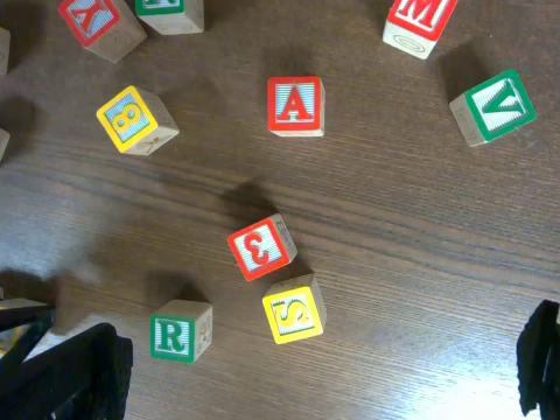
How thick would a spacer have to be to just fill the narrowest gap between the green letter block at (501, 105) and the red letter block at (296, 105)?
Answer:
7.3 centimetres
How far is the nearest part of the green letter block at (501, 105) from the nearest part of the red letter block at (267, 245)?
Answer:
11.7 centimetres
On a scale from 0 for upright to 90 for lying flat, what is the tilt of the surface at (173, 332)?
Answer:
89 deg
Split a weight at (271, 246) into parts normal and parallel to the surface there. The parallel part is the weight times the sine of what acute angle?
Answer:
2 deg
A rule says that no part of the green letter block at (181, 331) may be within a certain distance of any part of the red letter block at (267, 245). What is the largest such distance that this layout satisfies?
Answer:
4.2 centimetres
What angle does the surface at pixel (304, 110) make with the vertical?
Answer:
90 deg
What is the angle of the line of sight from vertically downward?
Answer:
12 deg
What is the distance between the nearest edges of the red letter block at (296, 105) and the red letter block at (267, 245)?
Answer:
4.6 centimetres
